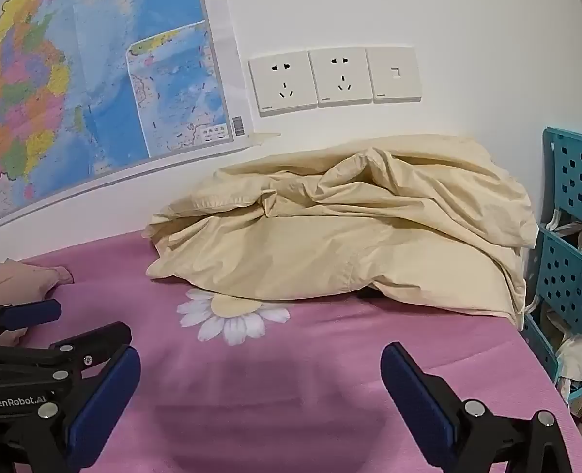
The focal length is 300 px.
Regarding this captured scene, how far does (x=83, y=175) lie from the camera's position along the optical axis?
0.433 meters

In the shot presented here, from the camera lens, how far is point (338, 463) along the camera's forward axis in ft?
0.470

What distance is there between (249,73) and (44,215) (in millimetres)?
470

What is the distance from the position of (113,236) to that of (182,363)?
0.352 metres

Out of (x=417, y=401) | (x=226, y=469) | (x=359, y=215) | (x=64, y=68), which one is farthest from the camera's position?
(x=64, y=68)

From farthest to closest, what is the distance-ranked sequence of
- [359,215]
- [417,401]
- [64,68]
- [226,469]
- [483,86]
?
[483,86]
[64,68]
[359,215]
[226,469]
[417,401]

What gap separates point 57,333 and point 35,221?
1.040ft

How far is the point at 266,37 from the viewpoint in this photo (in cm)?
37.5

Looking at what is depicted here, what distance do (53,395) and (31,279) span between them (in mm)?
473

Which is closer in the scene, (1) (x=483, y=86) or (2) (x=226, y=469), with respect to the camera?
(2) (x=226, y=469)

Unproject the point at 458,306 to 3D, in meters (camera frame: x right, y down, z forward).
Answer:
(0.135, 0.052, 0.210)

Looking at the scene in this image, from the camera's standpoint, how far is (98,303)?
347 millimetres

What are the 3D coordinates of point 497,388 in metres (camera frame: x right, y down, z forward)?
(0.156, 0.103, 0.162)

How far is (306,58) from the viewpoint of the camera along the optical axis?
1.298 ft

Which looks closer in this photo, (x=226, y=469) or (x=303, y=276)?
(x=226, y=469)

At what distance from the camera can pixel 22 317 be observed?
0.140m

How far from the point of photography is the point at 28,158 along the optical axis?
0.394m

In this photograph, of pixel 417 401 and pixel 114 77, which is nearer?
pixel 417 401

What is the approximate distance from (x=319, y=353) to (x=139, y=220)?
0.401m

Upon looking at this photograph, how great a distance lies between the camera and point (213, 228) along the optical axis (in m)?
0.327

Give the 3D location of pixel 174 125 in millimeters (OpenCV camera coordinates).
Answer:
(-175, -177, 420)

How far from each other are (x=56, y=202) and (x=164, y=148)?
0.830ft

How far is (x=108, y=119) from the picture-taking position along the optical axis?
15.66 inches
